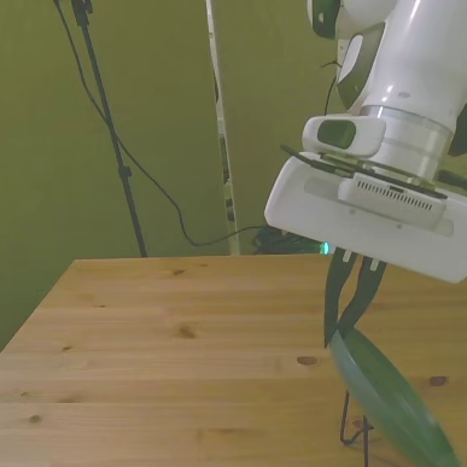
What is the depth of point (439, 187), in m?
0.434
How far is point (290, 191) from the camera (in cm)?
42.7
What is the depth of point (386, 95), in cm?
39.3
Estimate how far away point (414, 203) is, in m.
0.424
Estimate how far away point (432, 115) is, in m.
0.386
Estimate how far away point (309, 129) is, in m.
0.402
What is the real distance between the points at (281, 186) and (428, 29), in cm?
17.1
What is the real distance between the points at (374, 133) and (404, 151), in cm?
2.9
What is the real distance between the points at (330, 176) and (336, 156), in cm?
2.1
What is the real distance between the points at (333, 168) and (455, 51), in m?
0.131
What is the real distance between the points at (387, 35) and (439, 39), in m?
0.049
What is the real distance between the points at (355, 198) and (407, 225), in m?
0.053
